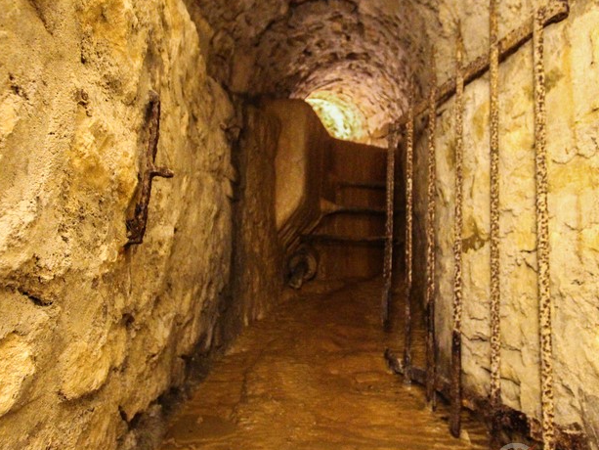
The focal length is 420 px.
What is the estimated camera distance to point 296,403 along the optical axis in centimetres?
232

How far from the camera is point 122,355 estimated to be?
1.49 m

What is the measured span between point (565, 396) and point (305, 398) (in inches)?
52.3

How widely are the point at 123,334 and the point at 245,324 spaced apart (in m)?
2.08

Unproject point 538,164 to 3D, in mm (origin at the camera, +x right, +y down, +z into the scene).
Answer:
(960, -240, 1635)

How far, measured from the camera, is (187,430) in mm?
2040

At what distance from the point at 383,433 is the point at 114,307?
1.41m

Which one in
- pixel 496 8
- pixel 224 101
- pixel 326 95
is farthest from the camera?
pixel 326 95

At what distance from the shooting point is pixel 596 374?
1.40 meters

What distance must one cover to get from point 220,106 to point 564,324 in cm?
234

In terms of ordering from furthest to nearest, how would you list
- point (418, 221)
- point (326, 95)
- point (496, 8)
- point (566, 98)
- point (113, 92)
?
1. point (326, 95)
2. point (418, 221)
3. point (496, 8)
4. point (566, 98)
5. point (113, 92)

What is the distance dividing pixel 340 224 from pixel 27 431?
4003mm

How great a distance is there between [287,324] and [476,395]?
6.22 feet

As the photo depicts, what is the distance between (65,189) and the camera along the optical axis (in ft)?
3.47

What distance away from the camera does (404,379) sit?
262cm

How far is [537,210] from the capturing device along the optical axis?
5.38 ft

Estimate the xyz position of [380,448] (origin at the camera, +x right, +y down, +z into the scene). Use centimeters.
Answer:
(37, 101, 190)

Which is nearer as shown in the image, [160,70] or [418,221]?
[160,70]

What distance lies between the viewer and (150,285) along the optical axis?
1.72 meters

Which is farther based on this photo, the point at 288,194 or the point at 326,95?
the point at 326,95

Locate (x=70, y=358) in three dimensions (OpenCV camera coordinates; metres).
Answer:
(-0.59, 0.35, 1.13)

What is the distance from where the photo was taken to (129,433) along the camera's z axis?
1.65 meters

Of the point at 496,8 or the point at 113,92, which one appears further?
the point at 496,8
